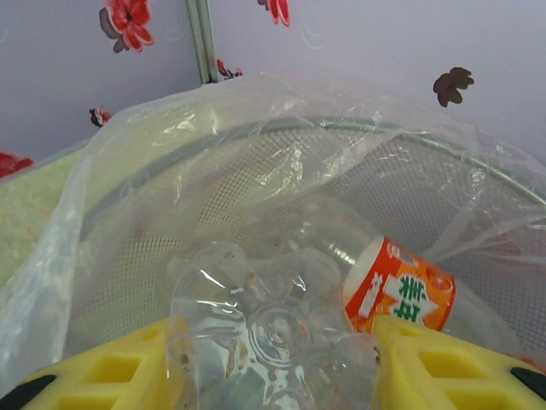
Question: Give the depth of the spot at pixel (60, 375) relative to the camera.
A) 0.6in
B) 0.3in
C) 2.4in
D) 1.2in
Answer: C) 2.4in

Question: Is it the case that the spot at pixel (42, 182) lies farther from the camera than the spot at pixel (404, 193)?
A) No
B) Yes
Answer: B) Yes

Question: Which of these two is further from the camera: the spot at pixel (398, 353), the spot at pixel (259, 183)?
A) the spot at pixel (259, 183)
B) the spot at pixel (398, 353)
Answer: A) the spot at pixel (259, 183)

